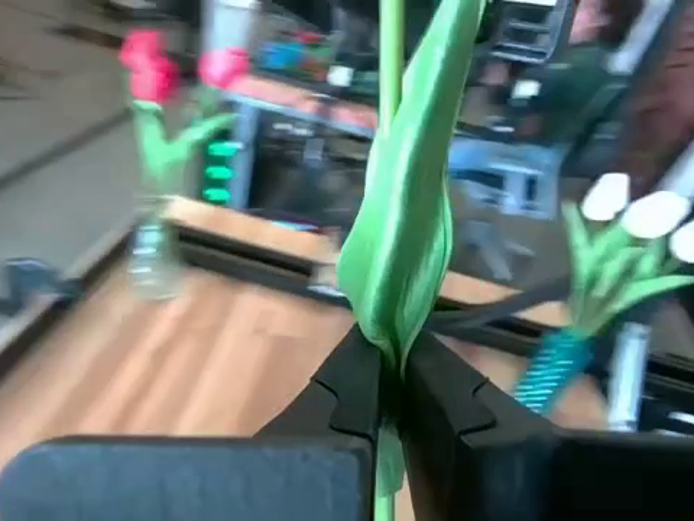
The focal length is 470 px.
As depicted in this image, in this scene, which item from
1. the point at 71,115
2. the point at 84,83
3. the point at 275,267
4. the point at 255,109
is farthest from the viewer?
the point at 84,83

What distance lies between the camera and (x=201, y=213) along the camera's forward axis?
0.825 meters

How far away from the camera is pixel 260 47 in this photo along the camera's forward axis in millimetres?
1855

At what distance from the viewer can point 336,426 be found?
60mm

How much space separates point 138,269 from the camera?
60.3cm

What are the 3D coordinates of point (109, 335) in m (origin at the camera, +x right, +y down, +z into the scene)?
(-0.286, 0.090, 0.558)

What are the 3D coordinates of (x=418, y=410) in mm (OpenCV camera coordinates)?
(12, 25, 76)

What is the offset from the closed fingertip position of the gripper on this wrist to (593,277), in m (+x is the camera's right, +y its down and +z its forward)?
(0.256, -0.002, 0.393)

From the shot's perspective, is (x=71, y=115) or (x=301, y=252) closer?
(x=301, y=252)

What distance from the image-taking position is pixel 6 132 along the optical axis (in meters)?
2.641

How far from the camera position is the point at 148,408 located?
19.34 inches

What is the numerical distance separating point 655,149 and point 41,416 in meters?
3.710

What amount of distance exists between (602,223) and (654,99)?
344.6 cm

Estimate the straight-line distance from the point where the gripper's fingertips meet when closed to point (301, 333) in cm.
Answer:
54.5

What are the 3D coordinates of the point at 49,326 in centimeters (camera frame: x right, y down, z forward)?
(-34.8, 7.7, 54.1)

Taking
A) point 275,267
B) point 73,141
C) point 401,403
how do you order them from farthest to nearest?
1. point 73,141
2. point 275,267
3. point 401,403

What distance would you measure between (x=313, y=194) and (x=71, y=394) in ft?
7.253

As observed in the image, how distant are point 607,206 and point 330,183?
93.69 inches

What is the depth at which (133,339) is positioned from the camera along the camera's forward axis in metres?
0.563

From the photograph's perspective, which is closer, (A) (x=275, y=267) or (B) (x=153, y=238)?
(B) (x=153, y=238)

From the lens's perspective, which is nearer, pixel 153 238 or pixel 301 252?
pixel 153 238

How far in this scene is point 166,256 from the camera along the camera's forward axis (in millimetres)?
607

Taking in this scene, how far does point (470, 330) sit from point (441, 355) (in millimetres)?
651

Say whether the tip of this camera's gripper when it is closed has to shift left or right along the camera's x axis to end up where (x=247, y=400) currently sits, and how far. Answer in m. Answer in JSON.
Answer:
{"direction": "left", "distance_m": 0.123}

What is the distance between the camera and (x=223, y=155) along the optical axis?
7.059ft

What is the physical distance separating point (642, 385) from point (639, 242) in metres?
0.384

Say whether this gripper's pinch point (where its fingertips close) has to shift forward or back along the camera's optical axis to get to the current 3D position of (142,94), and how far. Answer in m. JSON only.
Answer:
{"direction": "forward", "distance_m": 0.345}
